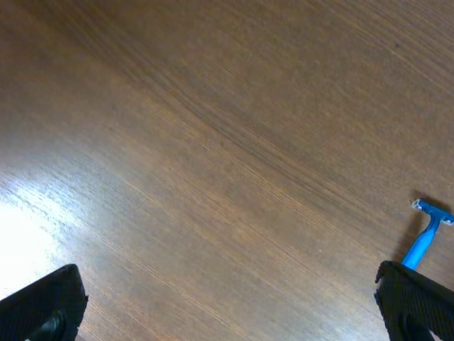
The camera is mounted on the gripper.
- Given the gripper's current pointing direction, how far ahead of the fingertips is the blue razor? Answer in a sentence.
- The remaining forward travel before the fingers are even with the blue razor is 18.6 cm.
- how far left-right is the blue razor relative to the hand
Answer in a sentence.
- To be in line with the blue razor, the fingertips should slide 20.8 cm to the right.
